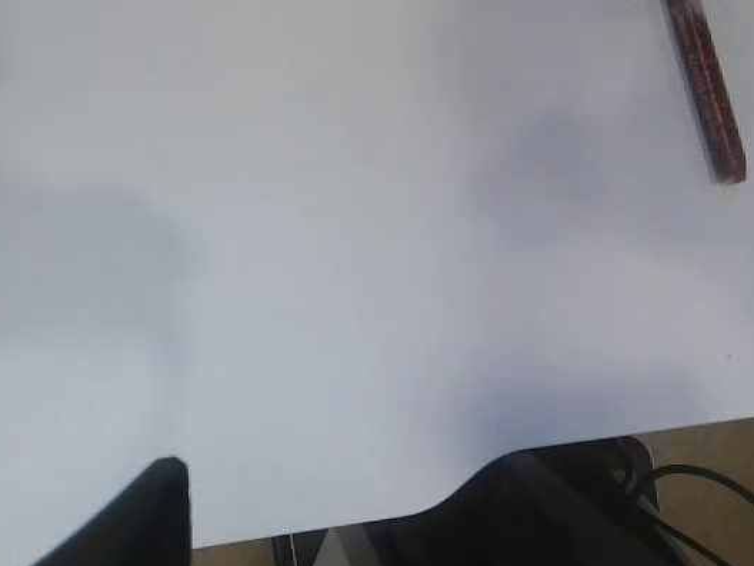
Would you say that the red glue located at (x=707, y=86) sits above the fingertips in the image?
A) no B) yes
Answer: B)
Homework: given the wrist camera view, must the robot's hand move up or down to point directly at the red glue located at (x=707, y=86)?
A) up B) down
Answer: A)
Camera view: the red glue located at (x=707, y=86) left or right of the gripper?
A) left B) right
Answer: B)
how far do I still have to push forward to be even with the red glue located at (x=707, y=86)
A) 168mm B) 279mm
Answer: B)
